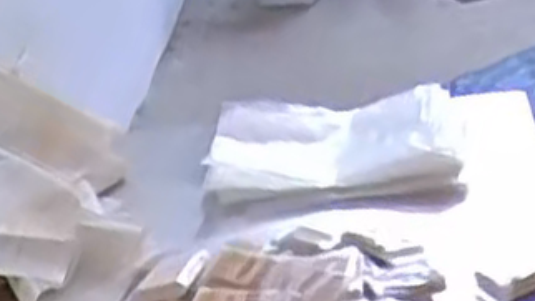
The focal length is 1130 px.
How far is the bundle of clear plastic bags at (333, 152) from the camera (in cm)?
133.4
